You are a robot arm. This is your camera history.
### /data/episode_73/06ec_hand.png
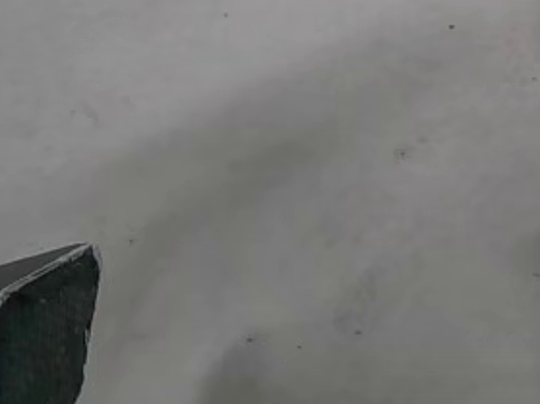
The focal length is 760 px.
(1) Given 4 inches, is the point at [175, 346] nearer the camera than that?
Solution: no
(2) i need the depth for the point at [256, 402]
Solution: Roughly 4.6 inches from the viewpoint.
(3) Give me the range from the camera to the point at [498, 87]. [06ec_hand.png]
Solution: Depth: 6.2 inches.
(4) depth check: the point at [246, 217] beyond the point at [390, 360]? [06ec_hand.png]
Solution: yes
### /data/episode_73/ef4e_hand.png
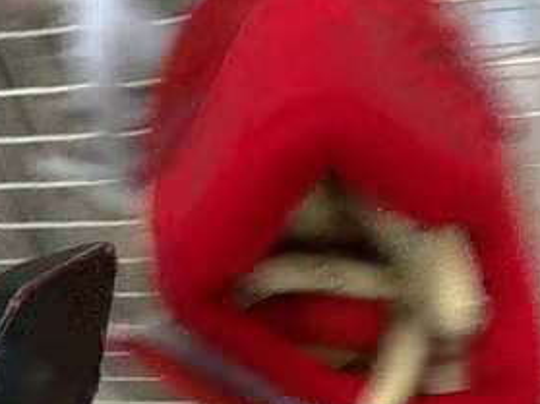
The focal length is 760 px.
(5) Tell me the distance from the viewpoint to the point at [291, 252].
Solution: Estimated at 4.4 inches.
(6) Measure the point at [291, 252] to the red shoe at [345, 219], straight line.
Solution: That's roughly 0.4 inches.
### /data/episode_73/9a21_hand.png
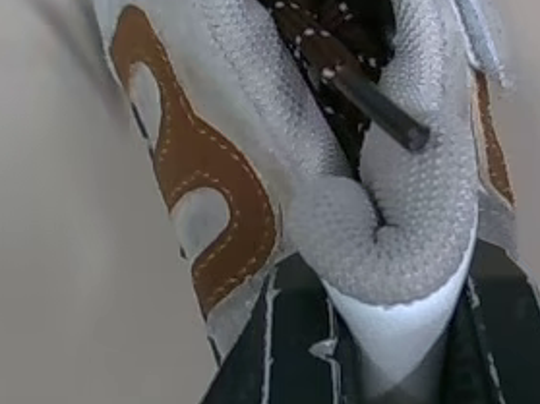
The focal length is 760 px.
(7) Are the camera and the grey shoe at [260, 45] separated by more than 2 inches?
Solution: yes
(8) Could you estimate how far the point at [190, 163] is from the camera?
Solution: It's roughly 4.4 inches from the lens.
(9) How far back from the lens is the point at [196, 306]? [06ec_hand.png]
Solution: Approximately 5.1 inches.
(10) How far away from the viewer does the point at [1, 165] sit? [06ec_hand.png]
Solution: I'd say 6.0 inches.
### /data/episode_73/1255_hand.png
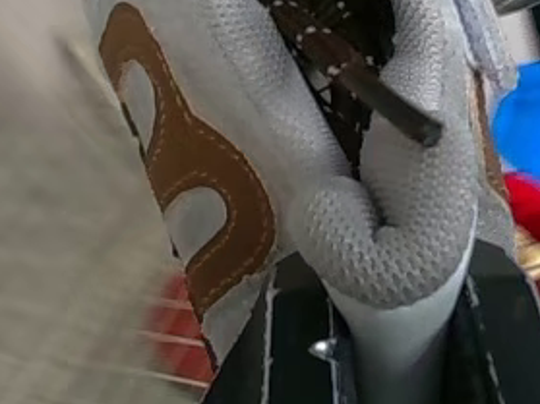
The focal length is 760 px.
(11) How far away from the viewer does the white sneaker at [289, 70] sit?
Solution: Approximately 3.4 inches.
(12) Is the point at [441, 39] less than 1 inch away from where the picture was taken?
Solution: no
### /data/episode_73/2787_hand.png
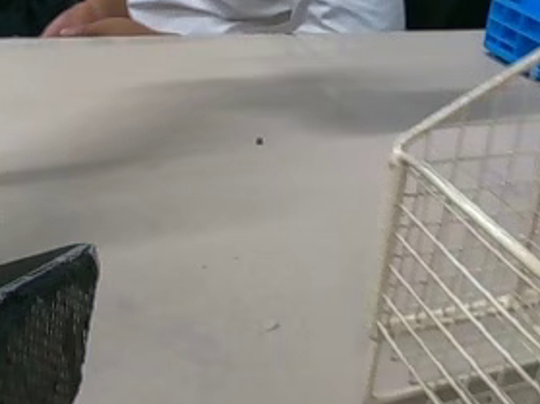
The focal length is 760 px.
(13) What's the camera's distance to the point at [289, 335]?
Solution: About 12.7 inches.
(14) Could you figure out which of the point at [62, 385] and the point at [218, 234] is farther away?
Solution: The point at [218, 234] is the more distant one.
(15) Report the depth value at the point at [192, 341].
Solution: Somewhere near 12.4 inches.
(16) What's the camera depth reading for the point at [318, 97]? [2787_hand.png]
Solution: The point at [318, 97] sits about 22.6 inches away.
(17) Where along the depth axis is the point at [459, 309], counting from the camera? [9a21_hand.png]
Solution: I'd estimate 2.9 inches.
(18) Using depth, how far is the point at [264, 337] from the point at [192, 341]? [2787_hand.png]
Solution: roughly 1.2 inches
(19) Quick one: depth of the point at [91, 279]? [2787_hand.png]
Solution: The point at [91, 279] sits about 3.9 inches away.
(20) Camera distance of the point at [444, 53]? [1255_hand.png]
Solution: 3.1 inches from the camera.
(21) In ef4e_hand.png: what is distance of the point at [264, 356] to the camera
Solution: Its depth is about 4.3 inches.
